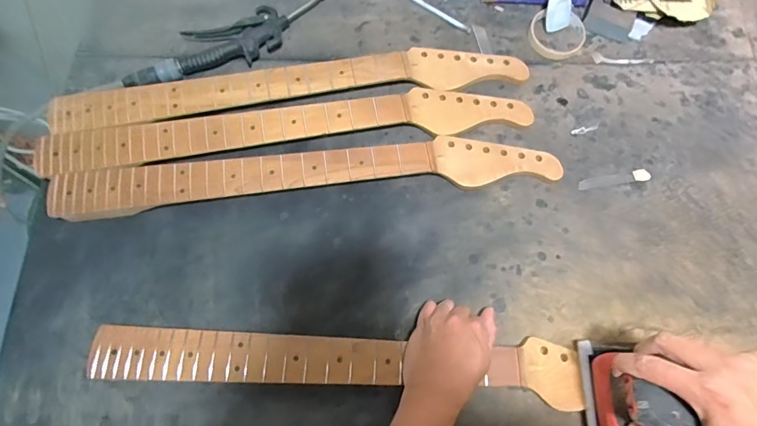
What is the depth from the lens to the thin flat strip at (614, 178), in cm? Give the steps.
Edges: (578, 184), (650, 174)
Real size across the line of sight ≈ 10.2 cm
Apparent size = sqrt((650 - 578)^2 + (184 - 174)^2) = 73 px
Focal length ≈ 410 px
Depth = focal length * real size / apparent size = 410 * 10.2 / 73 = 57.3 cm
